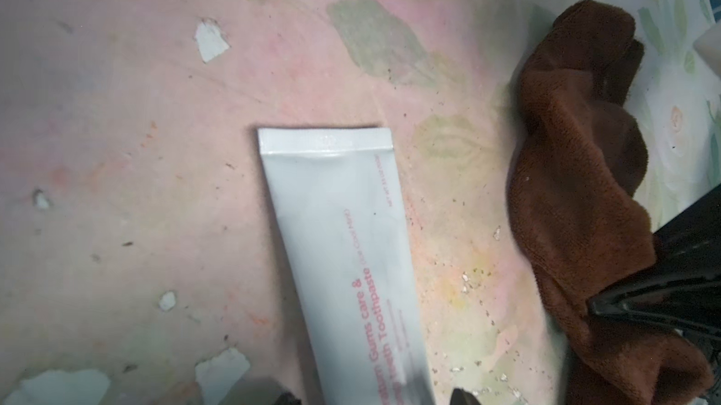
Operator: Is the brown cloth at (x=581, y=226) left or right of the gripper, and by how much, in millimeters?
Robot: 97 mm to the right
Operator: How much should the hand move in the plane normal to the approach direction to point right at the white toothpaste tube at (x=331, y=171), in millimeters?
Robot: 16 mm to the left / 52 mm up
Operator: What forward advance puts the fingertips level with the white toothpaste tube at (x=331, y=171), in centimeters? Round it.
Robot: 4 cm
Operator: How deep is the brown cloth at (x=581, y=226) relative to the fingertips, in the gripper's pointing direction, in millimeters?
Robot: 66 mm
